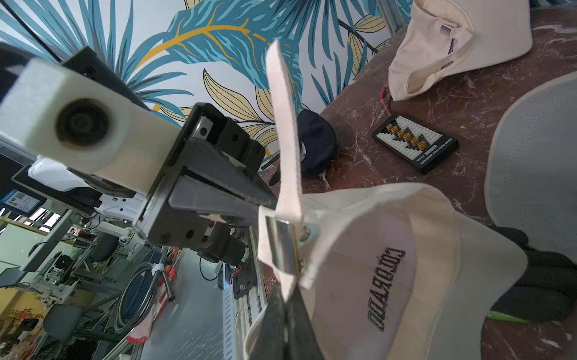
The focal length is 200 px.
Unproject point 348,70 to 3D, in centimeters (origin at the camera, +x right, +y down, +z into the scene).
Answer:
(22.8, -35.0, 71.2)

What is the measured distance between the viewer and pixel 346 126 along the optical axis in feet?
1.81

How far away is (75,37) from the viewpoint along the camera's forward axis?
19.52 inches

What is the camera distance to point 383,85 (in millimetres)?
536

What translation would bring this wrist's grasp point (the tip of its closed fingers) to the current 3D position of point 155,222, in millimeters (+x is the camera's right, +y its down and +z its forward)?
(-81, -24, 32)

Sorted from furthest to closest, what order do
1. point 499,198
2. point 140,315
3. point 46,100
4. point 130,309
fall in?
point 130,309 > point 140,315 > point 499,198 > point 46,100

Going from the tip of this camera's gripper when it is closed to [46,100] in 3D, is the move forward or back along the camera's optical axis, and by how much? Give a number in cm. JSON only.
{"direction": "back", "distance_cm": 2.4}

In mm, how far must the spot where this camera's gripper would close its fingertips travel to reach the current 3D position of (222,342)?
474

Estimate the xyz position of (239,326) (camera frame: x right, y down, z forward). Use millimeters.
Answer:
(-96, 301, 437)

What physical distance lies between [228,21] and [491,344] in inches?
29.72

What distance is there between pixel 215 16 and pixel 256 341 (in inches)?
26.96

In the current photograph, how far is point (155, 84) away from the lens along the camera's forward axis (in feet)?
1.92

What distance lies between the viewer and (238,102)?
665 mm

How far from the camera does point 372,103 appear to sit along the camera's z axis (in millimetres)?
525

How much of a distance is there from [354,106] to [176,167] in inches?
21.41

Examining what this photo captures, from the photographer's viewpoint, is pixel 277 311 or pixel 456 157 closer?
pixel 277 311

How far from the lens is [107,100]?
8.7 cm

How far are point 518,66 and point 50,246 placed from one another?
1.36 m

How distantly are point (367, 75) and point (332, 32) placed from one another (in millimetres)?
177

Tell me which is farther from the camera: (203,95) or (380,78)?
(203,95)

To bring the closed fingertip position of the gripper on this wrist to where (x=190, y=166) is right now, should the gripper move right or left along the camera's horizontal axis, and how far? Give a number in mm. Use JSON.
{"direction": "left", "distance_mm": 61}

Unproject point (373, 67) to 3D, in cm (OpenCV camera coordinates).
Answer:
(27.0, -30.5, 60.3)

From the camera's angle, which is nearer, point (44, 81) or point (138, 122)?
point (44, 81)

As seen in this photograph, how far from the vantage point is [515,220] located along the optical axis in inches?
9.25

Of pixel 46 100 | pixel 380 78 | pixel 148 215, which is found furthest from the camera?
pixel 380 78

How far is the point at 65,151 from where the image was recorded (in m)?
0.08

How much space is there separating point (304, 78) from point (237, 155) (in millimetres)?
599
